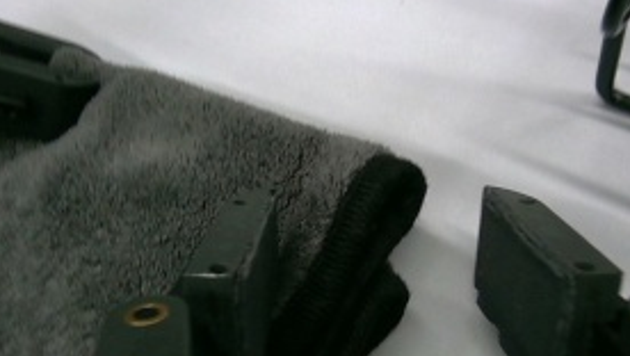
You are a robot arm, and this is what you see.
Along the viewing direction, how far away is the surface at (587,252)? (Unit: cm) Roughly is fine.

about 7 cm

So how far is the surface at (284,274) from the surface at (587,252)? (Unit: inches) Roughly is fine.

about 2 in

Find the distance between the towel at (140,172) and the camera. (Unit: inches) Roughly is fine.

about 5 in

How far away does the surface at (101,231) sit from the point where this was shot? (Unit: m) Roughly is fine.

about 0.11 m

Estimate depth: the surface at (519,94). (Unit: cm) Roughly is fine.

about 14 cm

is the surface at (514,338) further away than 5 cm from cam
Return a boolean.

true

